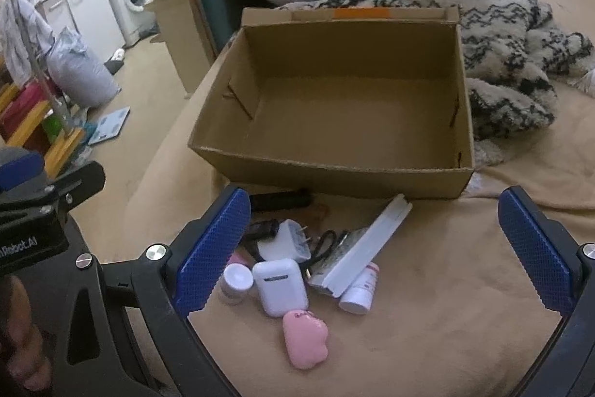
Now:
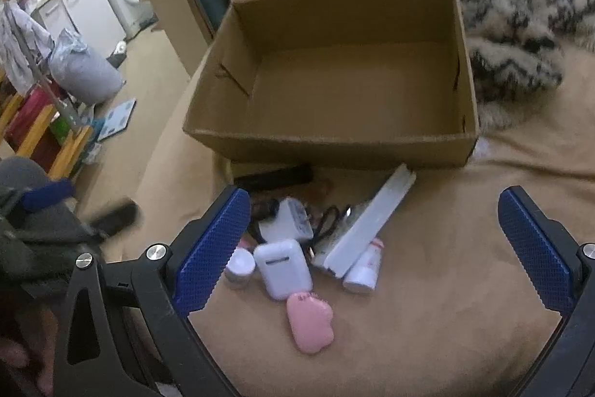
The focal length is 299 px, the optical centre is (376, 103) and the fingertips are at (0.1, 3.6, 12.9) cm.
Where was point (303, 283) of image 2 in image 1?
[300, 302]
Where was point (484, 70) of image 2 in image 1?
[481, 108]
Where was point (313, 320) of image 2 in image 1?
[308, 336]
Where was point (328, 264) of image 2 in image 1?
[326, 284]
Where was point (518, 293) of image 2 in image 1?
[505, 316]
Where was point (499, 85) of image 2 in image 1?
[494, 123]
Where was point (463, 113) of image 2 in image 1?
[460, 149]
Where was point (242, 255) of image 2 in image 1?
[240, 271]
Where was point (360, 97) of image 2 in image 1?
[360, 128]
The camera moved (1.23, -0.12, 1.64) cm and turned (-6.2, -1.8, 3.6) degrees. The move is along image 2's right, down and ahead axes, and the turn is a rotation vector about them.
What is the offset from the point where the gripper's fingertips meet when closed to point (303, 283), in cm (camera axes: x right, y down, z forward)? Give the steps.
Match in image 1: (300, 302)
Lens distortion: too large to triangulate
Depth ≈ 21.7 cm
Right of the camera ≈ -6.2 cm
Down from the camera ≈ 15.4 cm
From the fingertips = (right, down, depth) - fingertips = (-6.2, 15.4, 21.7) - (0.1, 3.6, 12.9) = (-6.3, 11.8, 8.8) cm
Is that point where the fingertips would close? no
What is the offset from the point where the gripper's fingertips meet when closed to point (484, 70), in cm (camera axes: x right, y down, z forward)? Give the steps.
Match in image 1: (481, 108)
Lens distortion: small
With the camera's turn undone = (481, 108) rotated by (6.2, 1.8, -3.6) degrees = (491, 68)
Parallax in x = 491 - 484 = 7 px, too small to triangulate
Depth ≈ 33.5 cm
Right of the camera ≈ 12.8 cm
Down from the camera ≈ -4.0 cm
From the fingertips = (right, down, depth) - fingertips = (12.8, -4.0, 33.5) - (0.1, 3.6, 12.9) = (12.7, -7.6, 20.6) cm
Is that point where the fingertips would close? no
